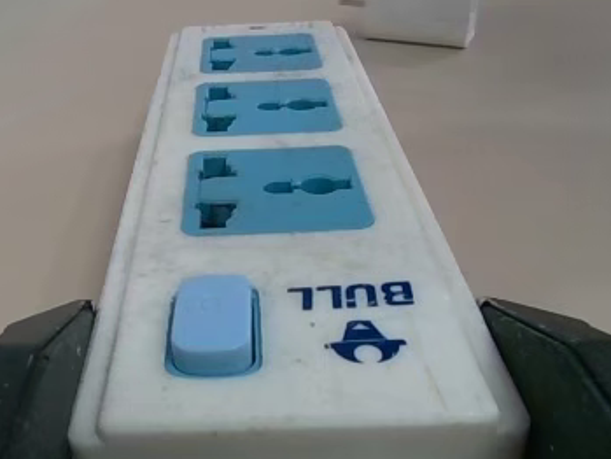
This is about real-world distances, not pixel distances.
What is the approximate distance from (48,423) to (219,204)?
63 millimetres

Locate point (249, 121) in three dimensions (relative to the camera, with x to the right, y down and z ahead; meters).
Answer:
(-0.013, -0.025, 0.162)

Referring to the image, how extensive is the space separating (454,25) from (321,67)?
0.428 feet

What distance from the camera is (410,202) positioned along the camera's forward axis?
129 millimetres

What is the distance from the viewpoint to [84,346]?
0.092m

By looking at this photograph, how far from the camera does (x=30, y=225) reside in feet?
0.626

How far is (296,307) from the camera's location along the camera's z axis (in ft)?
0.328

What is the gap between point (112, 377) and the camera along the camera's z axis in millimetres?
86

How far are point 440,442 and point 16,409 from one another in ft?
0.159

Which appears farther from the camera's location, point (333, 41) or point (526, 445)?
point (333, 41)

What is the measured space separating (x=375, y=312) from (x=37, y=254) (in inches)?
4.49

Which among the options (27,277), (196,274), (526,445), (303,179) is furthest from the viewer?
(27,277)

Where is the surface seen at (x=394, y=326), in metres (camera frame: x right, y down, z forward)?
(0.012, 0.013, 0.096)

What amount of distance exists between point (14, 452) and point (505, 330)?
0.205 feet

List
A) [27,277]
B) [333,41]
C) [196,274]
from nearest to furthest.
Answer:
[196,274] → [27,277] → [333,41]

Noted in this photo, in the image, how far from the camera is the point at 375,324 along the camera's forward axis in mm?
96

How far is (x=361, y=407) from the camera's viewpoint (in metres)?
0.083

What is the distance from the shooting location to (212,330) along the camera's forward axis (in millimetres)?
90

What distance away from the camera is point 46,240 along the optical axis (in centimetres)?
18.4

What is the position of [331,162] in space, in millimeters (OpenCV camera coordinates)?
(5, -14, 143)

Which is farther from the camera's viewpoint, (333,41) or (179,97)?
(333,41)

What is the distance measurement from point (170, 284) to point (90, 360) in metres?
0.018

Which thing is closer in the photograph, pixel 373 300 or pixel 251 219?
pixel 373 300
